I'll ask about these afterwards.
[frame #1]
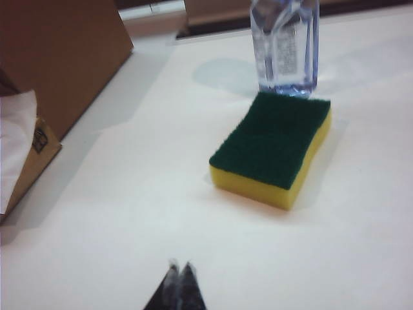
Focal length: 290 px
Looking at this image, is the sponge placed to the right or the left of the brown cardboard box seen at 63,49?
Right.
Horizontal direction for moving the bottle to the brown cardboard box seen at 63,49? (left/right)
Left.
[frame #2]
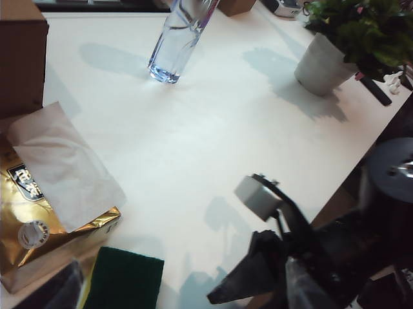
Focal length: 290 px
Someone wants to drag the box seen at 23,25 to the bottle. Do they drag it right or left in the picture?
Right.
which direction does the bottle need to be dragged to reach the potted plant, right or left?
Right.
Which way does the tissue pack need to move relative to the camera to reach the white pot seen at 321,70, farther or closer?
Farther.
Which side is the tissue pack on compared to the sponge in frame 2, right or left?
Left.
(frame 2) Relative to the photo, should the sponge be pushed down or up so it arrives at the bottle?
Up.
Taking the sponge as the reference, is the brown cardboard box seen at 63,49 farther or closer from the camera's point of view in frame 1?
Farther.
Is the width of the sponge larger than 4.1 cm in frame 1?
Yes.
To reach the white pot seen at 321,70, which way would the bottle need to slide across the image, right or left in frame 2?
Right.
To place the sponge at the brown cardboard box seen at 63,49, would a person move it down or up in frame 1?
Up.
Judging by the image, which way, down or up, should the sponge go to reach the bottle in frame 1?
Up.
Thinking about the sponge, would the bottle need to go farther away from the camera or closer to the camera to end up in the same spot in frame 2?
Closer.
